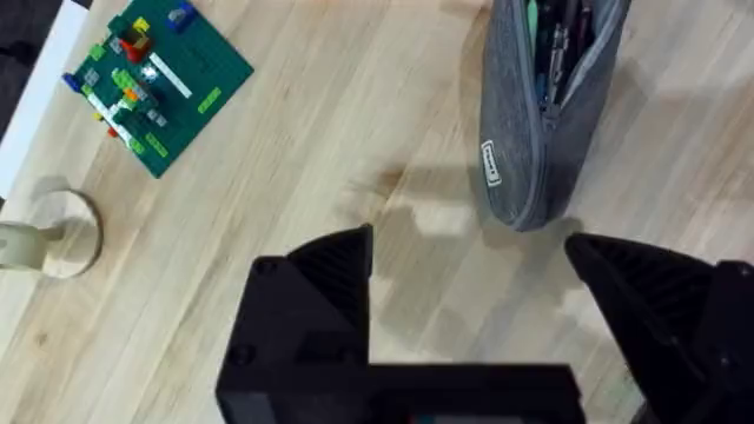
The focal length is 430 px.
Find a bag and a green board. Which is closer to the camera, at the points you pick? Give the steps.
Bag: at (536, 130), depth ≈ 30.6 cm
Green board: at (154, 81), depth ≈ 46.6 cm
Comparison: 30.6 < 46.6
Answer: bag
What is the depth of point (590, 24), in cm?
34.0
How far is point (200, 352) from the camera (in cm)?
46.5
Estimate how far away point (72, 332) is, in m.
0.497
